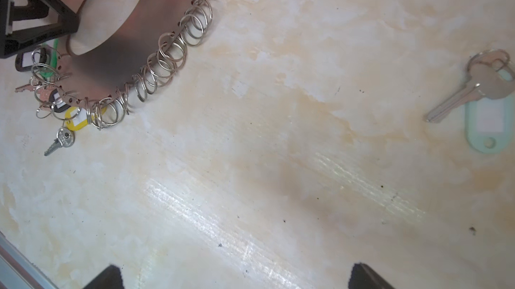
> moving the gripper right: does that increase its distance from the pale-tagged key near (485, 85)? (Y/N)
N.
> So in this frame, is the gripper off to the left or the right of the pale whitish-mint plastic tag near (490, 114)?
Left.
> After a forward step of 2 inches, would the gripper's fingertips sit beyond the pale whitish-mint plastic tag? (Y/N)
N.
